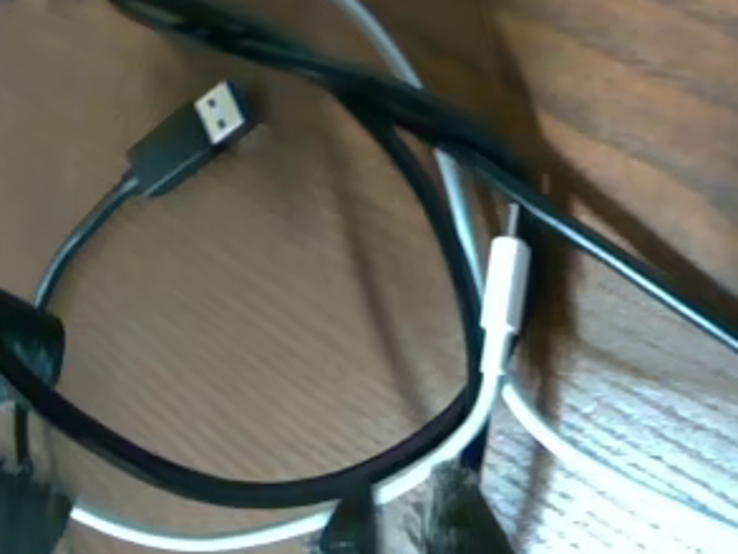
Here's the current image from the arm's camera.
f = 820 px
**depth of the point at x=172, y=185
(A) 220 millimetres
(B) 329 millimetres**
(A) 220 millimetres

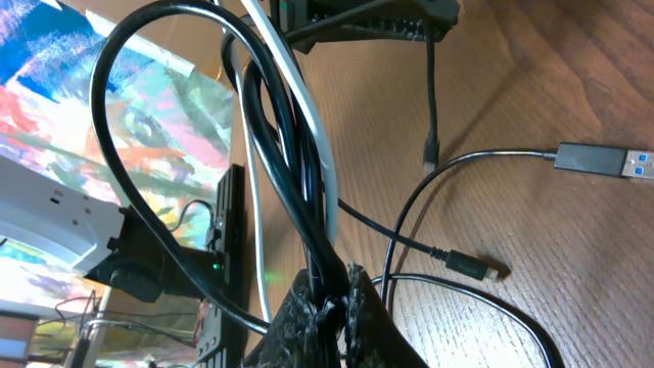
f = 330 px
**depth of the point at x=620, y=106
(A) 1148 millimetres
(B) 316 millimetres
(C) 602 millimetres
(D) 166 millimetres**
(D) 166 millimetres

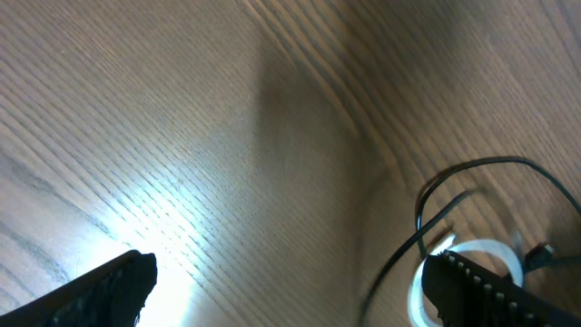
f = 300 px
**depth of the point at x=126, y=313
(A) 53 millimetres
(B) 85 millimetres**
(B) 85 millimetres

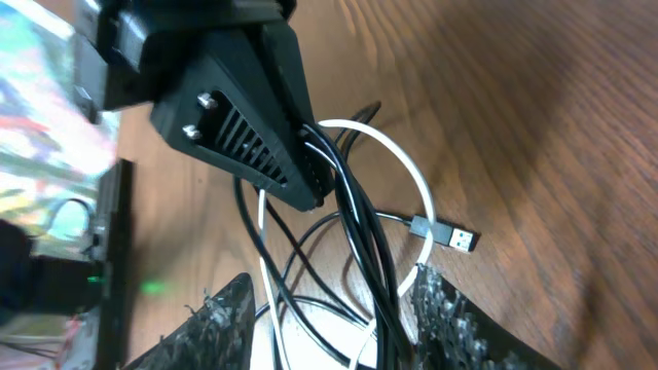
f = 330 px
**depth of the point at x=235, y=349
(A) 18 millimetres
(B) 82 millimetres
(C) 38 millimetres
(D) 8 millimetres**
(B) 82 millimetres

